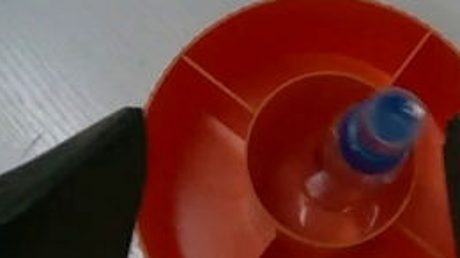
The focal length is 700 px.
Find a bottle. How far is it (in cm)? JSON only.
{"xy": [368, 144], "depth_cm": 22.6}
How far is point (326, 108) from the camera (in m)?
0.267
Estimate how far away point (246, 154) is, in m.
0.243
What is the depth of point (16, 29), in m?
0.375
